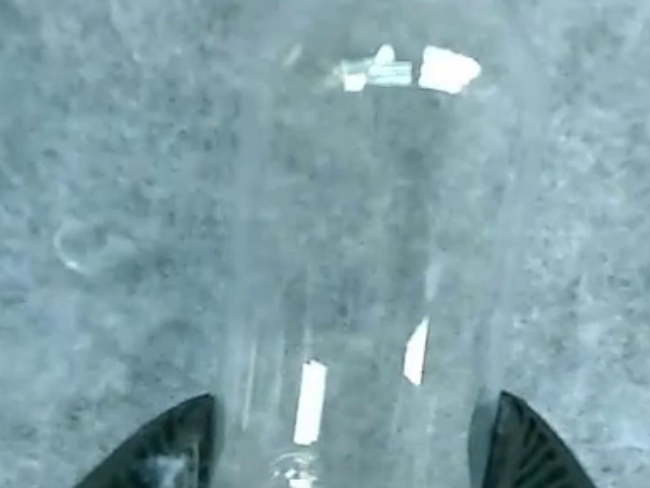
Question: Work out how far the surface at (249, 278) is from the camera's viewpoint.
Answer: 127 millimetres

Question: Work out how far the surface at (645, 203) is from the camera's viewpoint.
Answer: 131 millimetres

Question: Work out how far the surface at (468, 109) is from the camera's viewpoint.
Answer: 122 millimetres

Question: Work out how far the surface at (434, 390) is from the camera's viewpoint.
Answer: 128 millimetres

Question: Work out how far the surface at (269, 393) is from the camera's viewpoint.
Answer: 126 millimetres

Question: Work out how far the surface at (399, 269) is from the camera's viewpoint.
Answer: 128 millimetres

